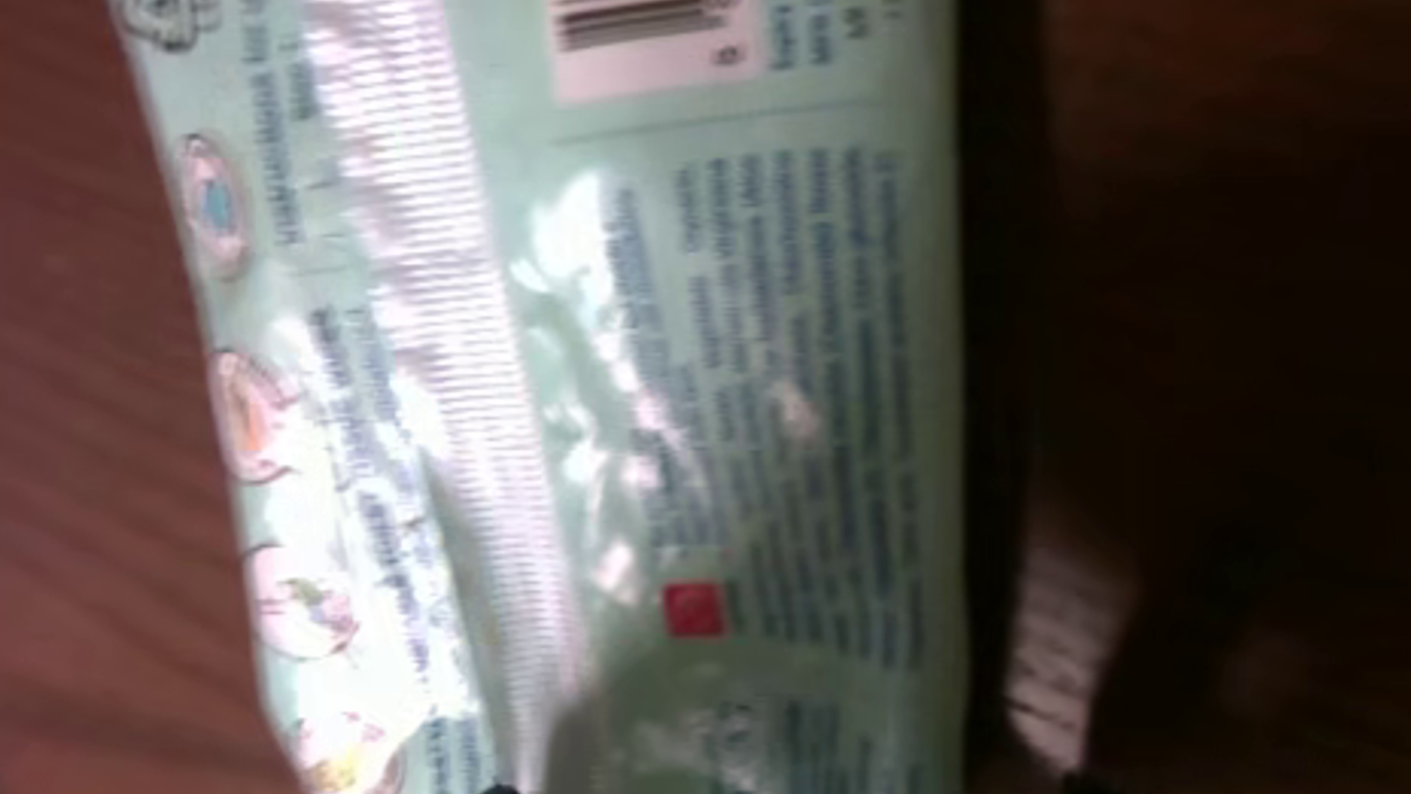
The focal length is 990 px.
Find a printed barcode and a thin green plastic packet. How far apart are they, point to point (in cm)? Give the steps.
Printed barcode: pixel (652, 22), depth ≈ 6.9 cm
Thin green plastic packet: pixel (564, 196), depth ≈ 7.4 cm
Offset in the image plane ≈ 1.3 cm
Depth offset = 7.4 - 6.9 = 0.5 cm
Total distance = √(offset in the image plane² + depth offset²) = √(1.3² + 0.5²) = 1.4 cm
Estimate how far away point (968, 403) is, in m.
0.094
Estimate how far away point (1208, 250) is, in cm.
8.3
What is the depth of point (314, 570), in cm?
9.6
